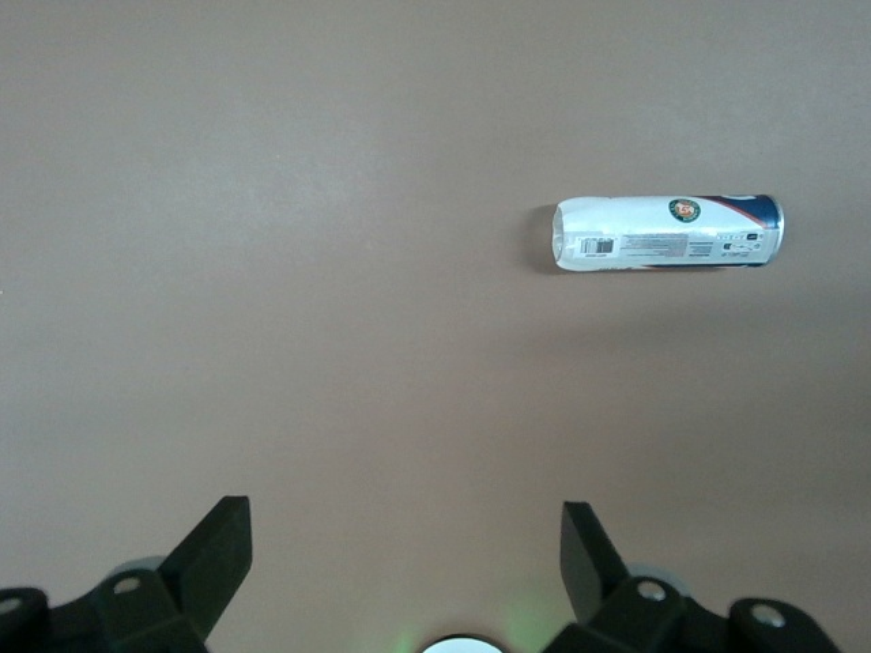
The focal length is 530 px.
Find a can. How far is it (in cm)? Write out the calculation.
Location: (687, 230)
Edges: (667, 197), (669, 266)
Apparent span = √((669 - 667)² + (266 - 197)²) = 69 px
Actual span ≈ 6.8 cm
Depth = focal length · actual span / apparent span = 530 · 6.8 / 69 = 52.2 cm
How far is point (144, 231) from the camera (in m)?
0.593
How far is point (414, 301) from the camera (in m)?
0.604
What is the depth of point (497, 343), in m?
0.614
